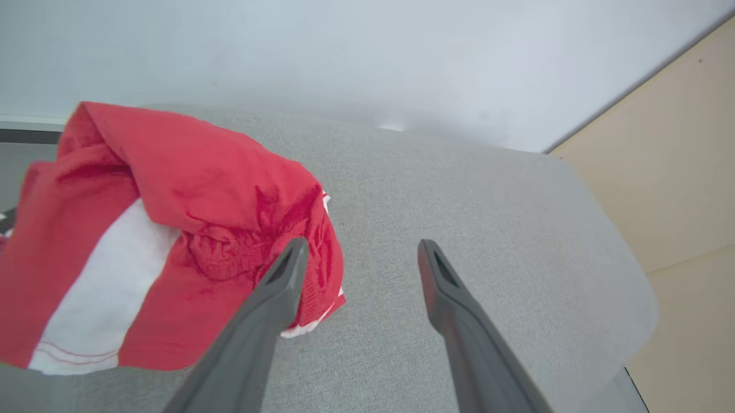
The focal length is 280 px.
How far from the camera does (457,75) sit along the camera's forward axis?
1.658 ft

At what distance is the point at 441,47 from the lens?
0.450 m

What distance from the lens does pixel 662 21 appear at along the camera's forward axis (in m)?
0.477
